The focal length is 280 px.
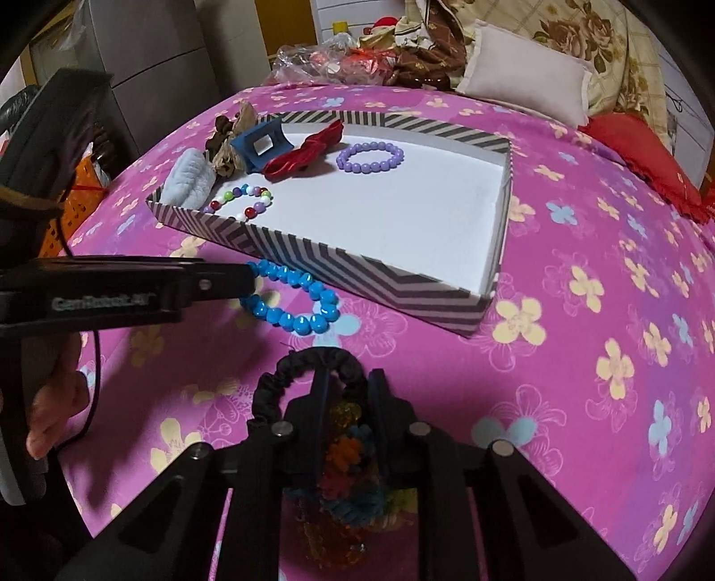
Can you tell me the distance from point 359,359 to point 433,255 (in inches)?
3.40

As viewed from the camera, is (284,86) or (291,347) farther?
(284,86)

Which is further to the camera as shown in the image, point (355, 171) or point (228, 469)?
point (355, 171)

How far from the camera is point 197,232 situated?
20.9 centimetres

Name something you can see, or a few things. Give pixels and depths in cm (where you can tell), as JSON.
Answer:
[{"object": "blue bead bracelet", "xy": [290, 297]}, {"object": "orange basket", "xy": [81, 179]}, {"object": "striped tray", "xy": [403, 276], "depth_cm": 12.4}]

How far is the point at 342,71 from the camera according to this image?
64.1 cm

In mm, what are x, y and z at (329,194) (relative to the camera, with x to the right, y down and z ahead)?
(-14, -98, 227)

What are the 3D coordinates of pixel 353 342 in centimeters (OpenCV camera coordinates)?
(0.5, 2.0, 14.7)

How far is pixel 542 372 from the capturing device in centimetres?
11.9

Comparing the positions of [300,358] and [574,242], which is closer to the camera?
[300,358]

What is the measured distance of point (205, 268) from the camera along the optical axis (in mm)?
117

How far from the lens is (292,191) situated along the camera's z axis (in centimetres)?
23.8

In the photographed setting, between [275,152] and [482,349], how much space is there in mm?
291

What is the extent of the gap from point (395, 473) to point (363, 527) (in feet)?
0.196

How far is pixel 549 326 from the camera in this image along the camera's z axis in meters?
0.133

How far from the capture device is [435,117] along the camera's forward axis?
313 mm

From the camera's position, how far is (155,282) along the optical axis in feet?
0.244

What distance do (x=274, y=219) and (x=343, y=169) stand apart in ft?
0.304
